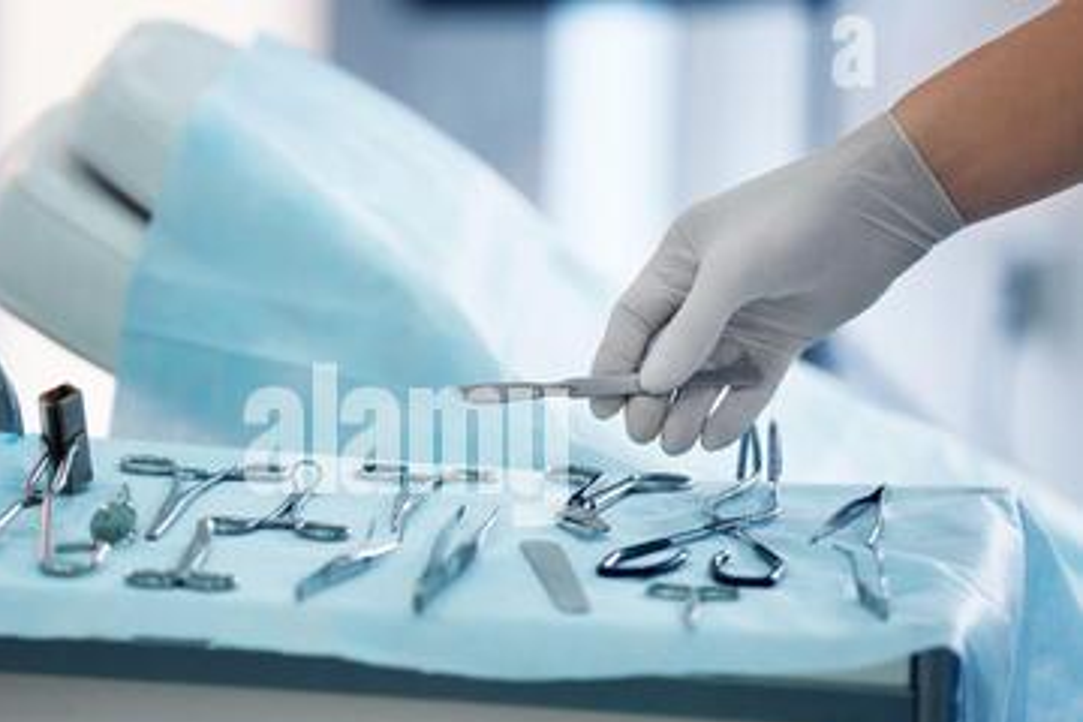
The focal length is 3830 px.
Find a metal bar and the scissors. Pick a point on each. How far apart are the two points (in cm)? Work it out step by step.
Metal bar: at (395, 684), depth ≈ 170.6 cm
Scissors: at (717, 524), depth ≈ 184.2 cm
Offset across the image ≈ 16.9 cm
Depth offset = 184.2 - 170.6 = 13.6 cm
Distance = √(offset across the image² + depth offset²) = √(16.9² + 13.6²) = 21.7 cm
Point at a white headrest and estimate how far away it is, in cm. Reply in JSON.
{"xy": [58, 242], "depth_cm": 225.8}
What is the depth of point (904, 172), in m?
1.948
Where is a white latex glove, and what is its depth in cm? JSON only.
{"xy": [768, 281], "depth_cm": 194.0}
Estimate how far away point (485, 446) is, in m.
2.177
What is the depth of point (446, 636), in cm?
169.1
